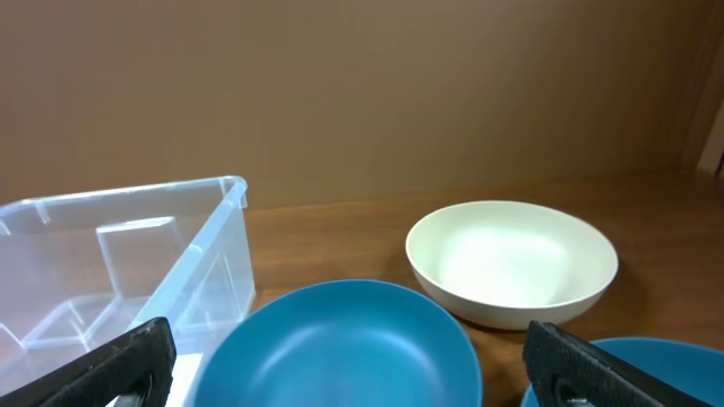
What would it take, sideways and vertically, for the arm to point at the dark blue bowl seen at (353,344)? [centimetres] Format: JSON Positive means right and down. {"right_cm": -0.6, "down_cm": 18.4}
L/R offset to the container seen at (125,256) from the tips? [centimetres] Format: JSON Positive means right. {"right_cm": -27.3}
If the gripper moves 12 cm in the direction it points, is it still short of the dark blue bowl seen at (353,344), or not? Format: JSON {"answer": true}
